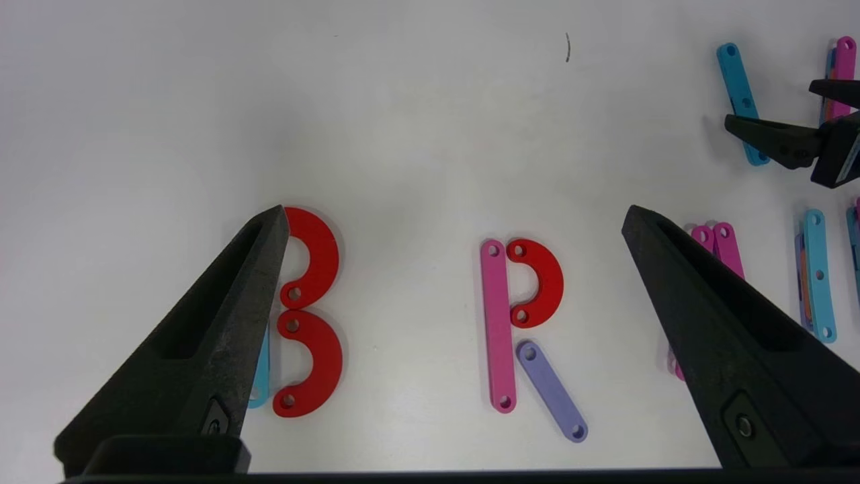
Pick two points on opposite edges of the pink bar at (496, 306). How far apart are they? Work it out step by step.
Actual span ~ 13.2 cm
Edge pixels: (492, 239), (504, 413)
Span in the image = sqrt((504 - 492)**2 + (413 - 239)**2) = 174 px
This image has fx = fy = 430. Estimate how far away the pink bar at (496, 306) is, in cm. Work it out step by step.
Depth = focal length * actual span / span in the image = 430 * 13.2 / 174 = 32.6 cm
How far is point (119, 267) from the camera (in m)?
0.292
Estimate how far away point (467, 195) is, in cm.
34.4
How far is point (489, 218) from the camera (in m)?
0.345
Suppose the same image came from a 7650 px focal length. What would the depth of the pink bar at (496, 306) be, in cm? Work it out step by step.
Depth = focal length * actual span / span in the image = 7650 * 13.2 / 174 = 580.3 cm
